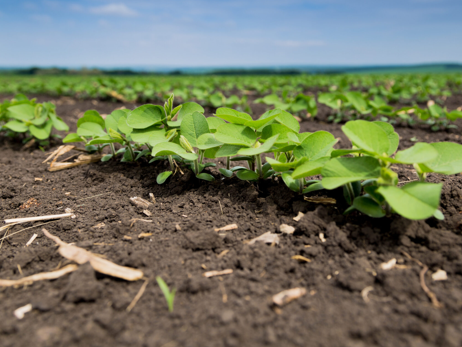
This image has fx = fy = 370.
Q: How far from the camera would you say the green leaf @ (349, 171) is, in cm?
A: approx. 25.5 cm
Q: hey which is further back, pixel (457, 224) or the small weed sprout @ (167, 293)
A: pixel (457, 224)
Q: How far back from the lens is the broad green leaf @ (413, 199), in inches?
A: approx. 9.2 in
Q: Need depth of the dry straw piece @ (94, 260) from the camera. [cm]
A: approx. 24.8 cm
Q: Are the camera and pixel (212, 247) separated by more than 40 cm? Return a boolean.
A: false
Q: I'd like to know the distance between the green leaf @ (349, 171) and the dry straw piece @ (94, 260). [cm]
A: approx. 18.3 cm
